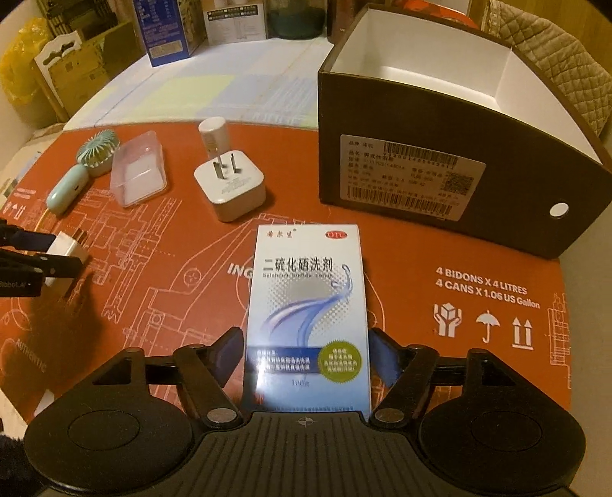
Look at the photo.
Question: I want the one farther from the camera, the red printed mat seen at (477, 325) or the blue-and-white medicine box seen at (308, 306).
Answer: The red printed mat.

Question: I want the one farther from the camera, pixel (377, 101) or the open dark cardboard box seen at (451, 176).
Answer: The open dark cardboard box seen at (451, 176).

Question: I want the one farther from the camera, pixel (433, 309) or pixel (133, 251).
Answer: Pixel (133, 251).

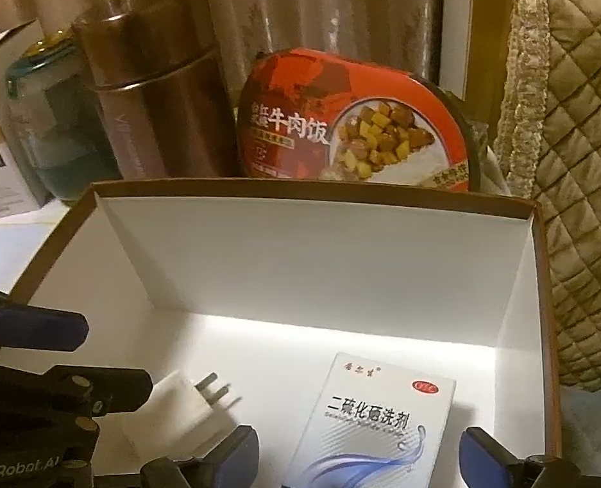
Question: I want the one farther from the camera, pixel (9, 481) or the white plug charger seen at (188, 407).
Answer: The white plug charger seen at (188, 407).

Question: I want the one farther from the camera, the white-lined open box seen at (322, 257) or the red beef-rice meal tub seen at (355, 122).
Answer: The red beef-rice meal tub.

Question: I want the one farther from the camera, pixel (406, 313) or the blue-and-white medicine carton seen at (361, 462).
Answer: Pixel (406, 313).

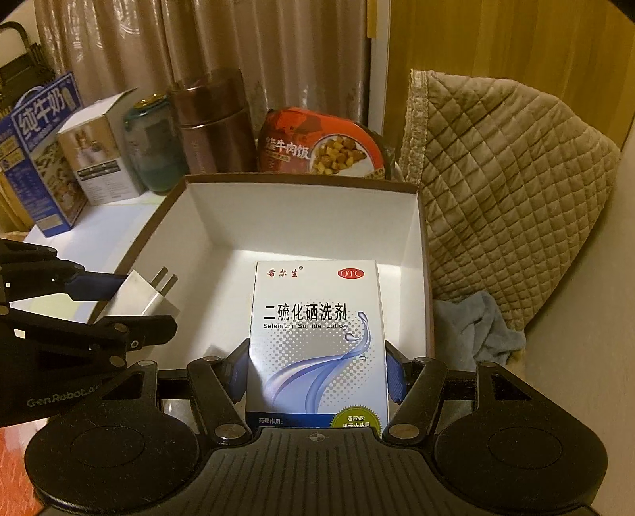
Question: I want the one farther from the camera, the quilted cushion seen at (500, 191) or the white-and-blue medicine carton seen at (318, 341).
Answer: The quilted cushion.

Question: I want the one farther from the camera, pixel (328, 289) or the charger seen at (147, 296).
Answer: The charger seen at (147, 296).

Question: I want the one farther from the camera, the blue cloth seen at (480, 330) or pixel (128, 59).
Answer: Pixel (128, 59).

